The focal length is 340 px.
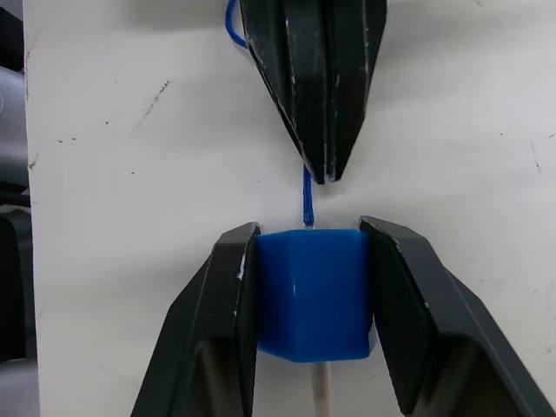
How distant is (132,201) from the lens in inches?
4.18

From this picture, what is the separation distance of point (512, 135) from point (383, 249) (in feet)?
0.25

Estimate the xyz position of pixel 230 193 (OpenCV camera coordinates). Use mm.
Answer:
(-15, -4, 107)

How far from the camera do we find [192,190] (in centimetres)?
10.7

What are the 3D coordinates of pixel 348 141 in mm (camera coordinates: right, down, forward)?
(18, -16, 85)

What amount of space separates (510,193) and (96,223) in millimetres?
133

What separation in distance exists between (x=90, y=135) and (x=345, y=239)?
0.09 meters

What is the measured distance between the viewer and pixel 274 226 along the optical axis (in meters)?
0.10

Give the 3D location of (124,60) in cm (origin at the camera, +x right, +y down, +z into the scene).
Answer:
(-5.4, -5.1, 11.8)

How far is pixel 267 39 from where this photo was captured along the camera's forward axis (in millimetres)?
76

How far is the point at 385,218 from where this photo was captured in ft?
0.35

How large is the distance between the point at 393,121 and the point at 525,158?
0.154 feet

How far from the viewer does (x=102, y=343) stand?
0.313 feet

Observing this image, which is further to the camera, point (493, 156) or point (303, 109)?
point (493, 156)

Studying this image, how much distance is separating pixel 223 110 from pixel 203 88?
1.1 centimetres

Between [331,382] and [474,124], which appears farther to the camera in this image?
[474,124]

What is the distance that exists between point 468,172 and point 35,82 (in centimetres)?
15.0

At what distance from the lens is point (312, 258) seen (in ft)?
0.26

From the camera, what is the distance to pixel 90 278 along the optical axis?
10.0cm

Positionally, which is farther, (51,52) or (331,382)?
(51,52)

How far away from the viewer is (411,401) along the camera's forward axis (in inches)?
2.57
